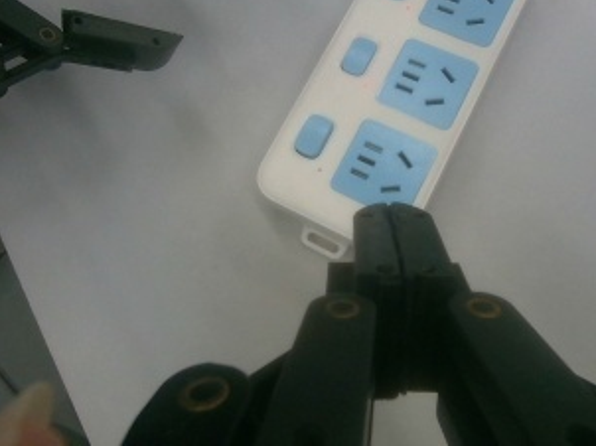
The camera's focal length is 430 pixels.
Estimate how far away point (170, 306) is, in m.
0.202
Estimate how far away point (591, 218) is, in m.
0.192
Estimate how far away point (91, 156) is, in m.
0.223
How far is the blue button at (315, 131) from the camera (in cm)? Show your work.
True size ~ 1.9 cm
Opposite edges: (303, 154), (324, 116)
Size in pixels = sqrt((324 - 303)**2 + (154 - 116)**2) = 43 px
Distance from the camera = focal length * true size / size in pixels = 430 * 1.9 / 43 = 19.0 cm
